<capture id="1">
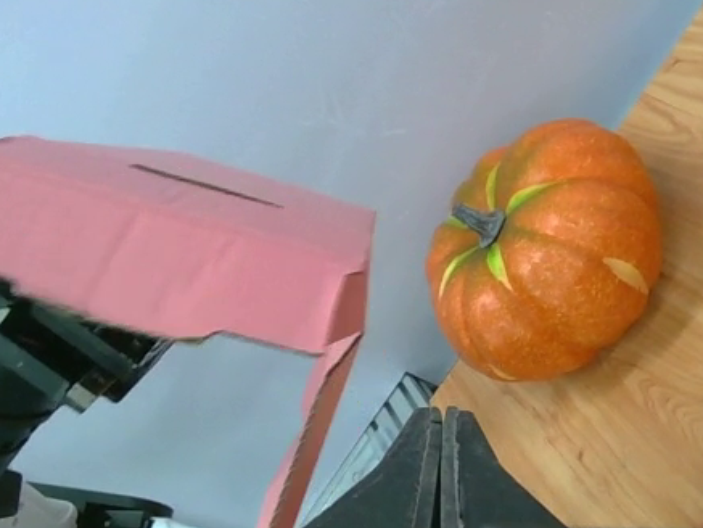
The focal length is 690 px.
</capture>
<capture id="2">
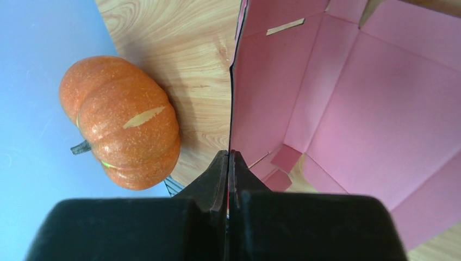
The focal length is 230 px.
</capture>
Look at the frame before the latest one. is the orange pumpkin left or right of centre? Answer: right
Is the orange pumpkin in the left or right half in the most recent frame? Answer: left
